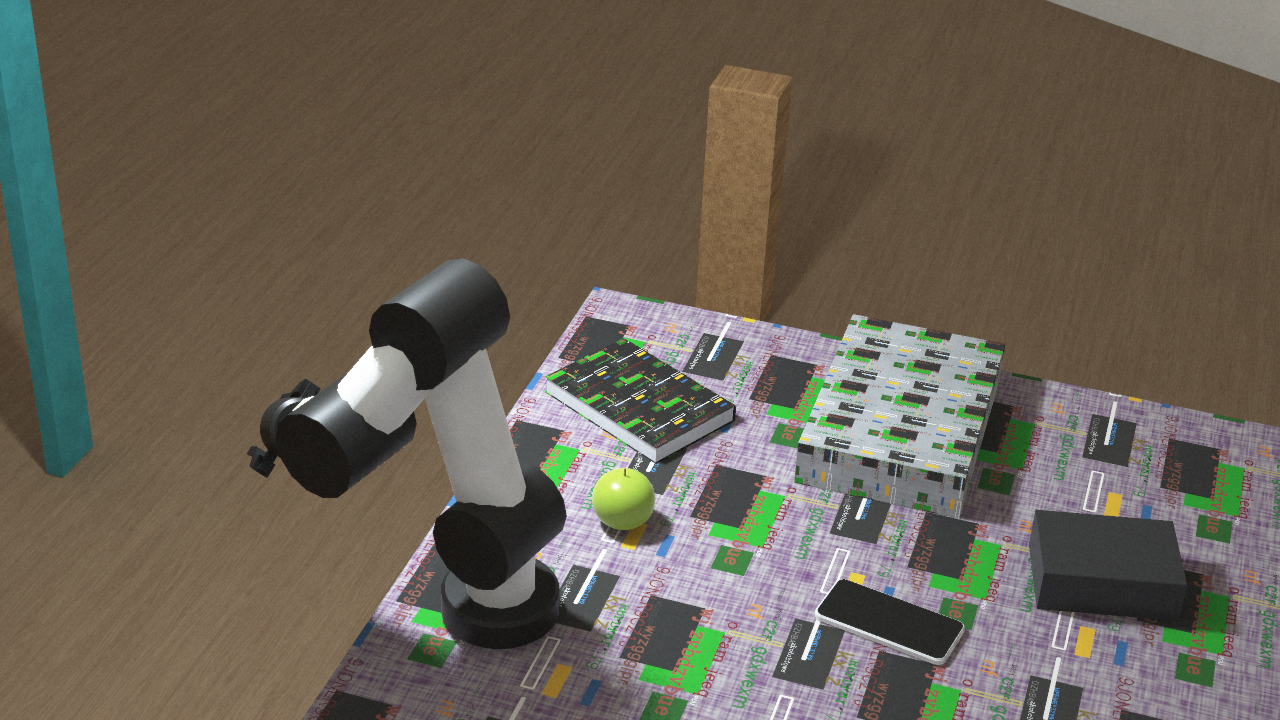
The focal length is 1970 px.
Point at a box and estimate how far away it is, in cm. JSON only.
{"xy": [1106, 565], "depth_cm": 202.5}
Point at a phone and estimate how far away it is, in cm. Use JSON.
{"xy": [890, 621], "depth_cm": 200.1}
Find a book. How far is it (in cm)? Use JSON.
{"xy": [640, 400], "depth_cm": 228.6}
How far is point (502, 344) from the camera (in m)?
3.58
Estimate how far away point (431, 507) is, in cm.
317.8
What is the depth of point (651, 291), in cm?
375.7
